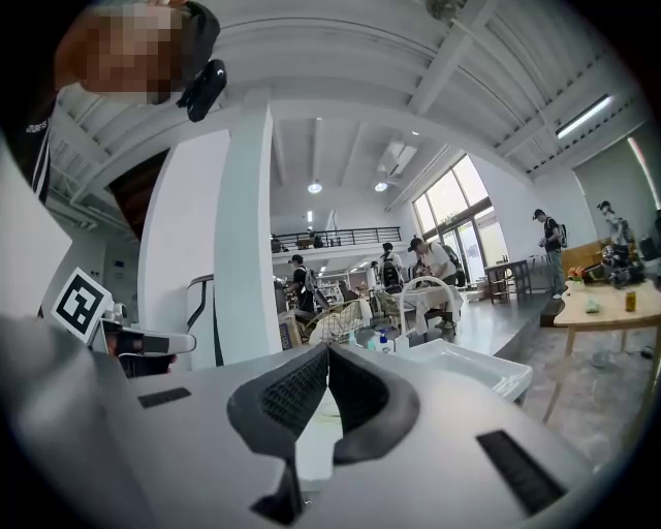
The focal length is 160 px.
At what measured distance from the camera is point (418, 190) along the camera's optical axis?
537.2 cm

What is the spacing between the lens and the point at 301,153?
4803 millimetres

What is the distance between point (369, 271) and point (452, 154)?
17.392ft

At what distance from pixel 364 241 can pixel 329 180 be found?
2.99 m

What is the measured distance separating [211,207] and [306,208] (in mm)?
4755

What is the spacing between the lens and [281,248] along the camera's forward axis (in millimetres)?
6144

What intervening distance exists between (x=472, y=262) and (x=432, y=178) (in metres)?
3.22

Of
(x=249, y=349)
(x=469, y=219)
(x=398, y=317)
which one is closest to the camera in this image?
(x=249, y=349)

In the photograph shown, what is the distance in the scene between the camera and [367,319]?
1032 mm

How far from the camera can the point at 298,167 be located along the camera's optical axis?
540.6 centimetres

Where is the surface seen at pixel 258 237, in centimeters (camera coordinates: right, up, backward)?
(-29.5, 12.4, -60.4)

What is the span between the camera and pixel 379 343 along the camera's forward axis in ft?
1.80

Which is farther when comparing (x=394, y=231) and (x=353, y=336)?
(x=394, y=231)

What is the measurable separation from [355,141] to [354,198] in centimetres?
242.3

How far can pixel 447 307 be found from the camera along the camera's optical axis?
1638 mm

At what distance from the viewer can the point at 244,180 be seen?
63.3cm

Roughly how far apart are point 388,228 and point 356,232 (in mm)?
1444

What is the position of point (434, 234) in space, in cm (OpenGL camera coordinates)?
(396.0, 125.9, -522.8)

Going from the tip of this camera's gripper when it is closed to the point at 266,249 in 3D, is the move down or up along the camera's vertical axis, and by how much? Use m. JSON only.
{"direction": "up", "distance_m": 0.140}

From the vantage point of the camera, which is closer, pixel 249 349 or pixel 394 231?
pixel 249 349

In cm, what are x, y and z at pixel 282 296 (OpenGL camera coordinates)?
(-63.1, -38.4, -199.3)

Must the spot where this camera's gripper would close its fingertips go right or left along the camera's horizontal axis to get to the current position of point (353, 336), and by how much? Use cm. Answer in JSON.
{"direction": "right", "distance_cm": 9.2}

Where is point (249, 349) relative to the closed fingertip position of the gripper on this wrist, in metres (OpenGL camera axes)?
(-0.305, -0.266, -0.415)

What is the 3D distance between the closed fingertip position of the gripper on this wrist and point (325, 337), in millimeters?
978

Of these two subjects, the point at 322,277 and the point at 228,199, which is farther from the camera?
the point at 322,277

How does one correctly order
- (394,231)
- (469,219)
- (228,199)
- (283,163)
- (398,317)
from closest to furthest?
1. (228,199)
2. (398,317)
3. (469,219)
4. (283,163)
5. (394,231)

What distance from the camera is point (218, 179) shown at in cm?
183.1
